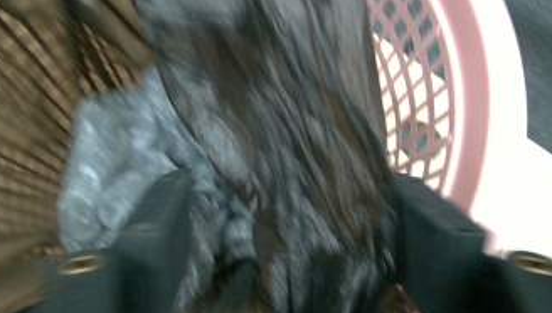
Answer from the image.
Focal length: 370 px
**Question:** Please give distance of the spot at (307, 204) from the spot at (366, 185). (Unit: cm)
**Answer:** ~1.5 cm

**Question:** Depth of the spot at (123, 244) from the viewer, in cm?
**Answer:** ~6.6 cm

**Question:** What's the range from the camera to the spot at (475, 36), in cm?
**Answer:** ~13.9 cm

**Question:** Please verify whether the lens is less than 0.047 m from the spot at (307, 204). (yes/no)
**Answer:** no

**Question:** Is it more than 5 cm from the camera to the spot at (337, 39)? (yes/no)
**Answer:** yes

